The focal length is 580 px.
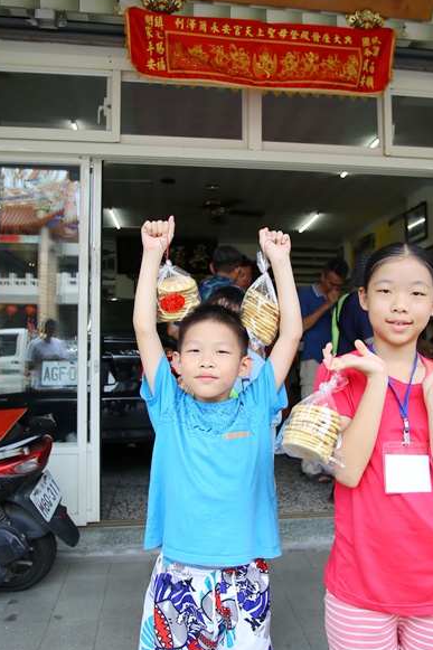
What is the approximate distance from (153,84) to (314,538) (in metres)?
3.37

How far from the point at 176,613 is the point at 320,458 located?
0.61 m

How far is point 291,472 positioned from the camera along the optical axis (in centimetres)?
585

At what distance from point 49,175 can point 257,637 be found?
11.5 ft

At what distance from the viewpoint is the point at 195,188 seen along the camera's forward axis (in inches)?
324

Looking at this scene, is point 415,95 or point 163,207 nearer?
point 415,95

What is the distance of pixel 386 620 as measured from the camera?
1.48m

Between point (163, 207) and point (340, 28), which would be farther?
point (163, 207)

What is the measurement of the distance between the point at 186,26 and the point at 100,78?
30.6 inches

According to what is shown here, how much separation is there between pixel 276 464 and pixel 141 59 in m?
4.27

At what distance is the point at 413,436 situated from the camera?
1.49m

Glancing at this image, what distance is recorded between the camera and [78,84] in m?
4.16

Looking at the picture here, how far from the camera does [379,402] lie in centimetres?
141

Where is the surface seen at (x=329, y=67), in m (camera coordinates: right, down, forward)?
(0.77, -1.74, 3.90)

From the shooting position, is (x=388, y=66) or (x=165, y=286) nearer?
(x=165, y=286)

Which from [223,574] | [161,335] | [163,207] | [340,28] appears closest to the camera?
[223,574]

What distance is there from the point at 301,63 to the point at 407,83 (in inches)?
40.9

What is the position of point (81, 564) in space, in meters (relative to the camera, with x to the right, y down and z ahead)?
(-0.83, 1.47, 3.56)

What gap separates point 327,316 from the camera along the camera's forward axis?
18.9 feet

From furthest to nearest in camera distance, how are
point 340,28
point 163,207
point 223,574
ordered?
1. point 163,207
2. point 340,28
3. point 223,574

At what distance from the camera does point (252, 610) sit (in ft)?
5.09

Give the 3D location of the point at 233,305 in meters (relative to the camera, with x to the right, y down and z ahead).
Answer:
(0.07, -0.08, 2.40)

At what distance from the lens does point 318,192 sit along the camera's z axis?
26.9 feet
